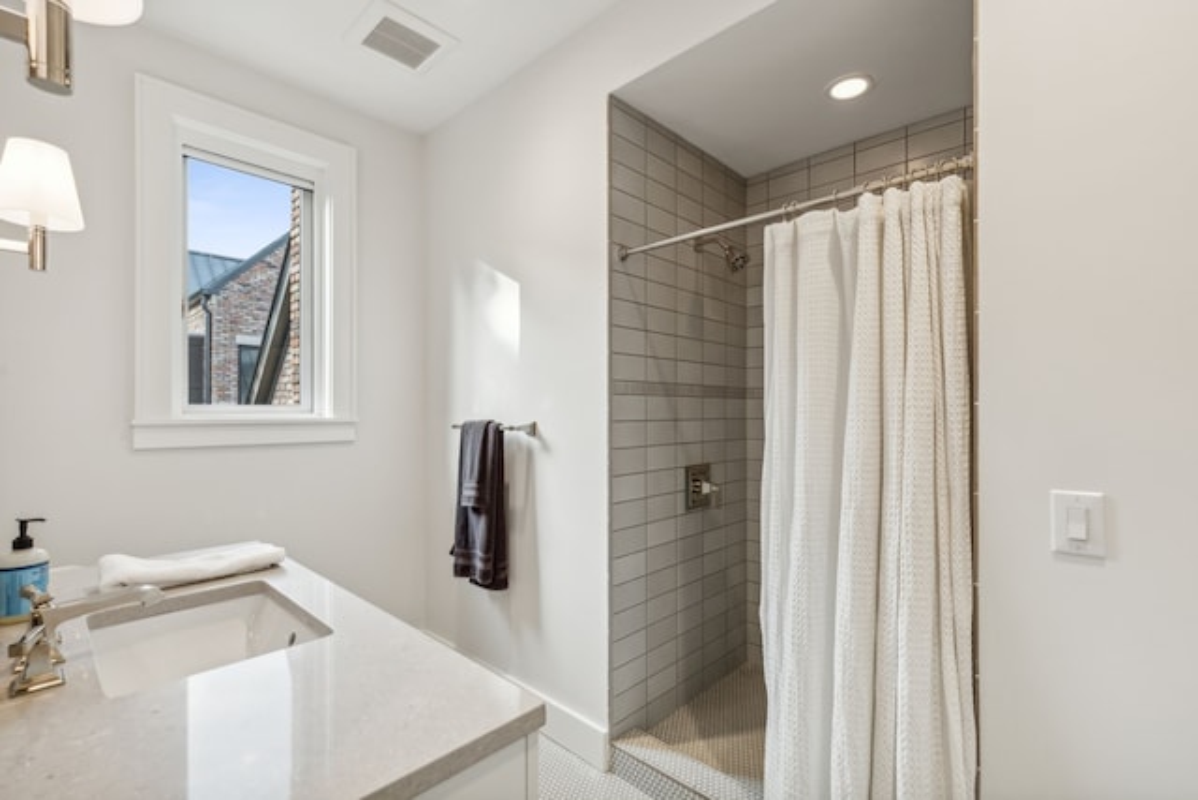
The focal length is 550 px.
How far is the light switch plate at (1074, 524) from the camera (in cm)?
97.7
